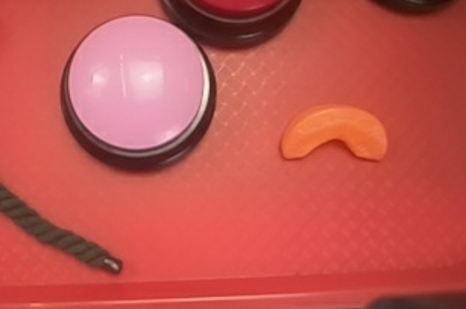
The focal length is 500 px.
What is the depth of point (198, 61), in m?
0.266
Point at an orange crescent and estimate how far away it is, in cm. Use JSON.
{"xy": [334, 135], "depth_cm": 28.5}
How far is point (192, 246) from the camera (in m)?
0.291
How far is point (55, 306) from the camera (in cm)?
28.0
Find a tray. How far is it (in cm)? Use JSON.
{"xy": [434, 252], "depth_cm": 29.4}
